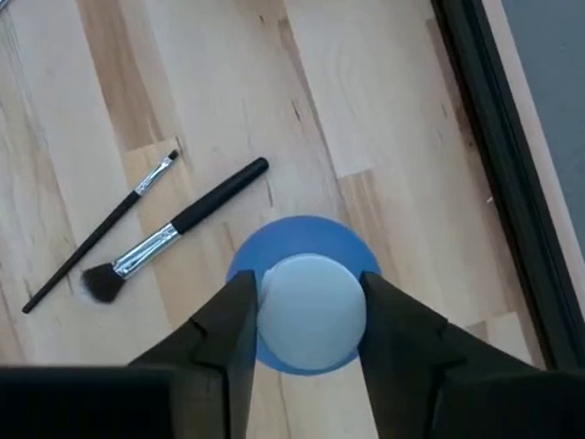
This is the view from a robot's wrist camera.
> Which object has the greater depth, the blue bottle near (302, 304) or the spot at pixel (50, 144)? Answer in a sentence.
Of the blue bottle near (302, 304) and the spot at pixel (50, 144), the more distant from the viewpoint is the spot at pixel (50, 144).
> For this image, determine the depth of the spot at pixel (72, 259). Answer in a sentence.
Along the camera's viewing axis, the spot at pixel (72, 259) is 244 mm out.
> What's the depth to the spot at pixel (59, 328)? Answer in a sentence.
The camera sees the spot at pixel (59, 328) at a depth of 245 mm.
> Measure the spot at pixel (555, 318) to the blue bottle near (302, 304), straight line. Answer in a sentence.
Taking depth into account, the spot at pixel (555, 318) and the blue bottle near (302, 304) are 230 mm apart.
